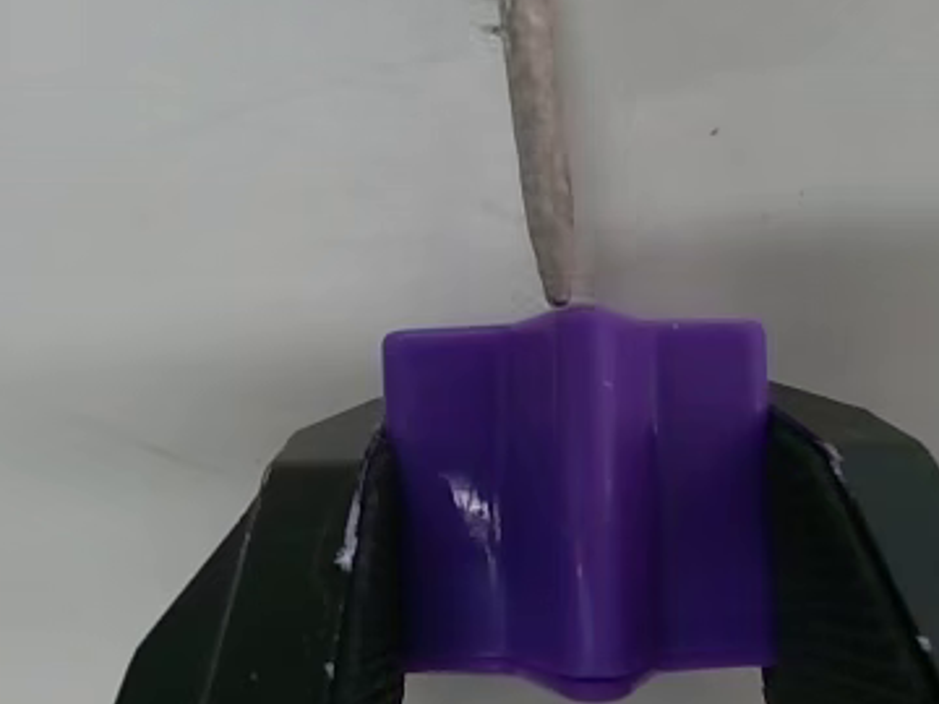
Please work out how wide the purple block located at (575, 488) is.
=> approximately 2.9cm
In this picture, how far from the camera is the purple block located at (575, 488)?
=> approximately 7.6cm
